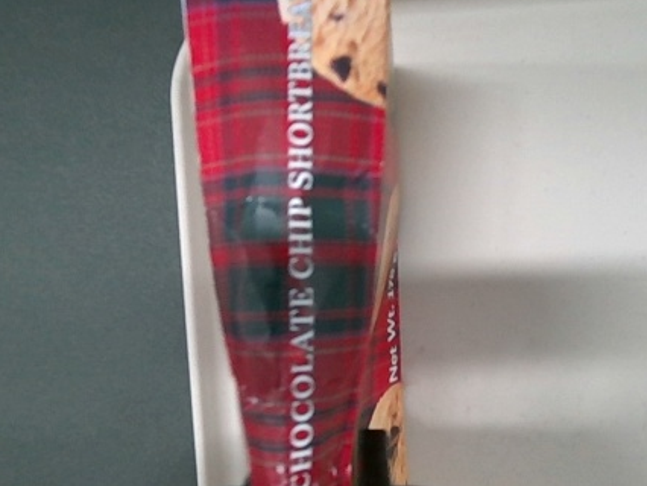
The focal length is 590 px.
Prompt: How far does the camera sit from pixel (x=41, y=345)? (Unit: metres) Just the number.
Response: 0.220

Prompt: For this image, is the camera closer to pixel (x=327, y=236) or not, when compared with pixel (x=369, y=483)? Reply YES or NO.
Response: YES.

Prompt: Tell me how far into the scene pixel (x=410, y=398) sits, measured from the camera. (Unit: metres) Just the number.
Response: 0.199

